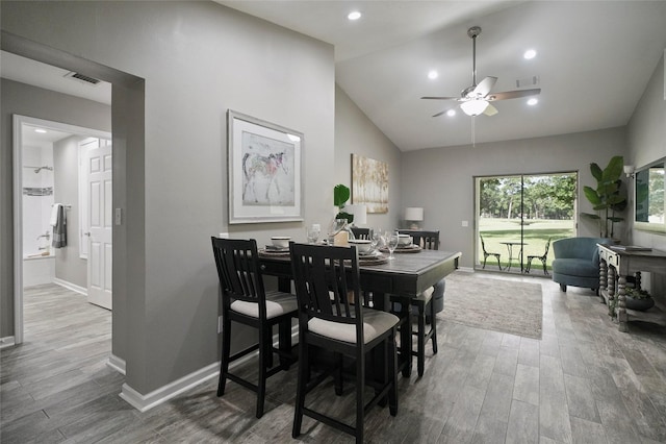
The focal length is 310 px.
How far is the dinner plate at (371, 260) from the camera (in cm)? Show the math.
Endpoints: (358, 260), (388, 259)
Actual size ≈ 18.7 cm
Size in the image = sqrt((388 - 358)^2 + (260 - 259)^2) = 30 px
Depth = focal length * actual size / size in the image = 310 * 18.7 / 30 = 193.2 cm
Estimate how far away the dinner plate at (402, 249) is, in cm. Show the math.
Endpoints: (378, 249), (421, 249)
Actual size ≈ 36.1 cm
Size in the image = 421 - 378 = 43 px
Depth = focal length * actual size / size in the image = 310 * 36.1 / 43 = 260.3 cm
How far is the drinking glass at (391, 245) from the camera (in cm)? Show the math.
Endpoints: (391, 232), (391, 259)
Actual size ≈ 20.2 cm
Size in the image = 259 - 232 = 27 px
Depth = focal length * actual size / size in the image = 310 * 20.2 / 27 = 231.9 cm
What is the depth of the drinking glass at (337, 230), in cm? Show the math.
Endpoints: (339, 218), (333, 245)
Actual size ≈ 22.3 cm
Size in the image = sqrt((339 - 333)^2 + (245 - 218)^2) = 28 px
Depth = focal length * actual size / size in the image = 310 * 22.3 / 28 = 246.9 cm
